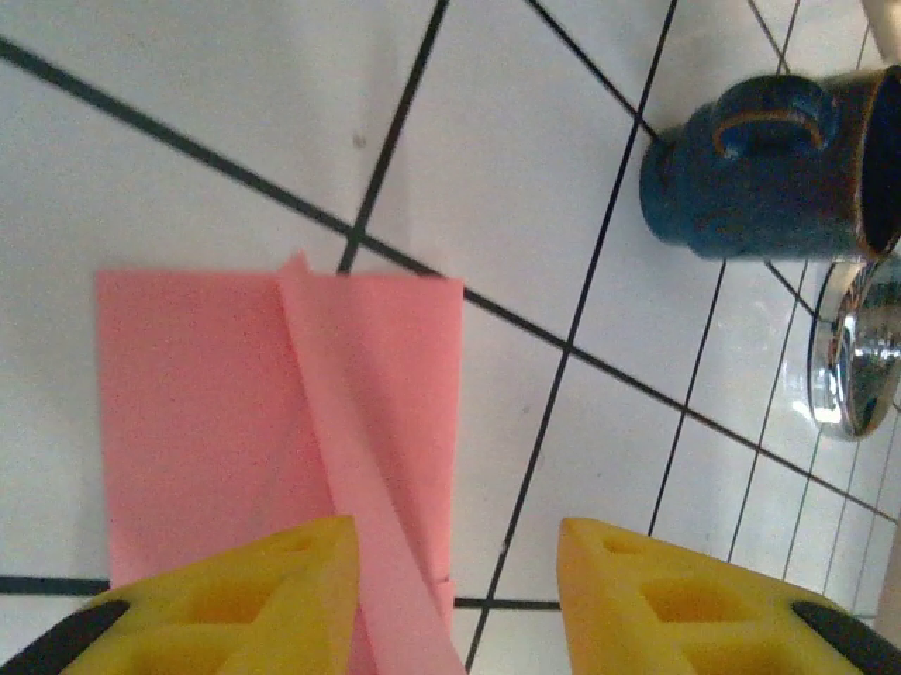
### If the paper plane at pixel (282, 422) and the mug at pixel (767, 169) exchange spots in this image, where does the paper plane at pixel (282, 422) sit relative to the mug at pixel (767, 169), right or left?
Right

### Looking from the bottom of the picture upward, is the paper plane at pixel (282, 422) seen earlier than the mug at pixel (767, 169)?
Yes

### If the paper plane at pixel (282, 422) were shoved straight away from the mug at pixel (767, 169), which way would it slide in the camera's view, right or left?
Left

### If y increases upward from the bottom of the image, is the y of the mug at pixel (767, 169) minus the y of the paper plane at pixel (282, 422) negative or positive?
Positive

